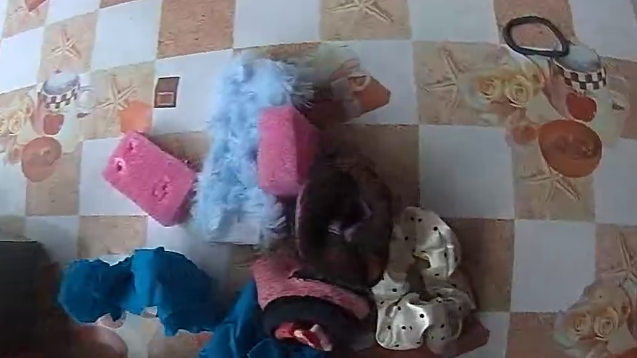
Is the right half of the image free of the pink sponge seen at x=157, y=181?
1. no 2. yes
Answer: 2
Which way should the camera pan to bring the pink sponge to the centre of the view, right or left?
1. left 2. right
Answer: 1
